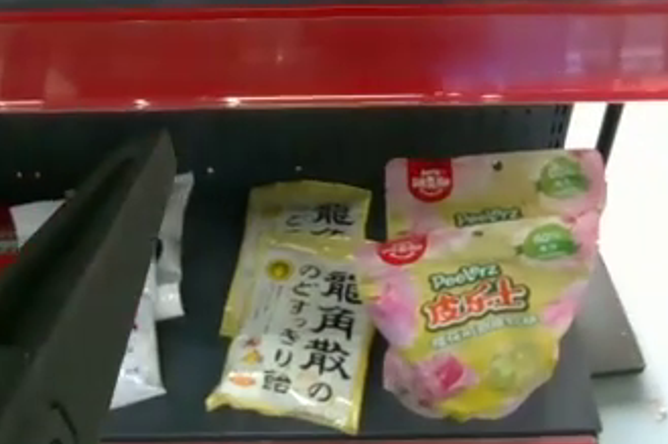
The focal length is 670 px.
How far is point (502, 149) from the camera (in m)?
0.737
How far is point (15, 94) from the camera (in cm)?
26.9
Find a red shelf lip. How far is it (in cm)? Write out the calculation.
Location: (537, 51)
Opposite edges: (274, 7), (276, 107)
Apparent span = sqrt((276 - 274)**2 + (107 - 7)**2) = 100 px
Physical span ~ 3.9 cm
Depth = focal length * physical span / apparent span = 670 * 3.9 / 100 = 26.1 cm
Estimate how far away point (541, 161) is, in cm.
52.2
